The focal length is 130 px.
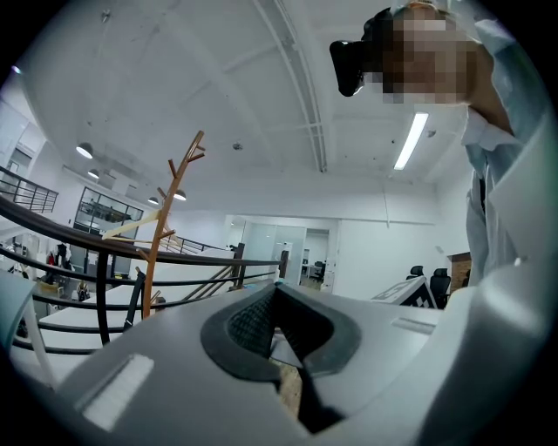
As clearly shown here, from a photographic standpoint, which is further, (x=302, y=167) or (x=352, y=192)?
(x=302, y=167)

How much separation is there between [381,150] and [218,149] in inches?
152.72

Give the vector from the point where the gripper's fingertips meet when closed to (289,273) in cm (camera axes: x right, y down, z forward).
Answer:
(46.0, 187.4, 433.3)

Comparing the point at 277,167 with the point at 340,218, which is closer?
the point at 340,218

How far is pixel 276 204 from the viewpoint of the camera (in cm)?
334.6

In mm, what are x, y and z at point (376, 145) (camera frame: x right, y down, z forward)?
(2002, -1494, 2040)

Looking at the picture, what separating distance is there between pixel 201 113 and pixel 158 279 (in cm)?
333.9

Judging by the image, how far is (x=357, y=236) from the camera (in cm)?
257.5

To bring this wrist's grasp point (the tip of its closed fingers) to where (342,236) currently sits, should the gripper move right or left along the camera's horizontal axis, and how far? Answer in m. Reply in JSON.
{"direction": "right", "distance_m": 1.450}

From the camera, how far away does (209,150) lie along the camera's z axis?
3.172 metres

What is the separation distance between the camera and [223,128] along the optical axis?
245.8 cm

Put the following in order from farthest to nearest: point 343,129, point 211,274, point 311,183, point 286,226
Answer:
point 286,226 > point 311,183 > point 211,274 > point 343,129

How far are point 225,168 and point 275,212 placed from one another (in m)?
2.186

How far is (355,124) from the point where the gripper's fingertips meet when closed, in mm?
2774

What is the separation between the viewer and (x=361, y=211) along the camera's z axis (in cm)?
260.6

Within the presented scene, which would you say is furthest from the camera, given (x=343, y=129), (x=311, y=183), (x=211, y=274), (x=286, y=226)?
(x=286, y=226)

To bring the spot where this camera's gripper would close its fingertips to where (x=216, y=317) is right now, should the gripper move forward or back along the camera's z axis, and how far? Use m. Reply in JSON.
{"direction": "back", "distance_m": 0.053}

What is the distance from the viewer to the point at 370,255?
2391 millimetres

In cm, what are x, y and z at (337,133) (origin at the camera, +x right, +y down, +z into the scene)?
(117.8, -163.6, 210.3)

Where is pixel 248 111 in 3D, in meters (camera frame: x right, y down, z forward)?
(-0.518, -2.024, 2.033)

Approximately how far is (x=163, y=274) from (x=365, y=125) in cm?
452.7

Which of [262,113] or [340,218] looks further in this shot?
[340,218]

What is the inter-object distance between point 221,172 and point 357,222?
4136 millimetres

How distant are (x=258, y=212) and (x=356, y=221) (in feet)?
7.871

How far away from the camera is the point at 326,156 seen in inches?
103.94

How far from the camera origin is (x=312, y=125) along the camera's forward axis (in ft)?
6.545

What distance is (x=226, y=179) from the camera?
4.169 m
